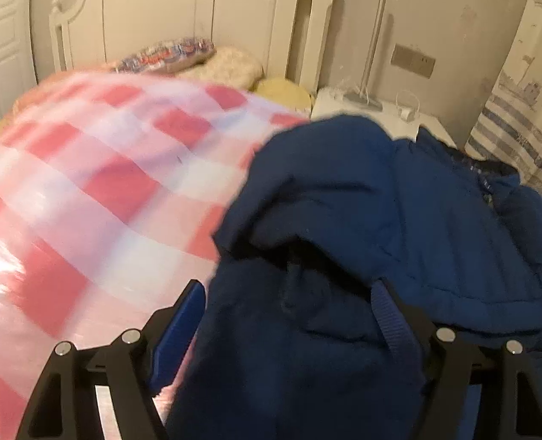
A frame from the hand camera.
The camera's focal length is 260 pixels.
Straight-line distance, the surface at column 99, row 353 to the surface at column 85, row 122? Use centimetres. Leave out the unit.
25.4
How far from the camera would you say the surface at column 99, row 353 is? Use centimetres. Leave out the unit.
6.9
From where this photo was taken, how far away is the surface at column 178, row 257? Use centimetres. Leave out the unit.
18.6
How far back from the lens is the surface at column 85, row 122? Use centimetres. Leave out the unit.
21.9
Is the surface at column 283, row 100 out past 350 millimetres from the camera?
Yes
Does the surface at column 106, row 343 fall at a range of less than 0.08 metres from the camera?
No
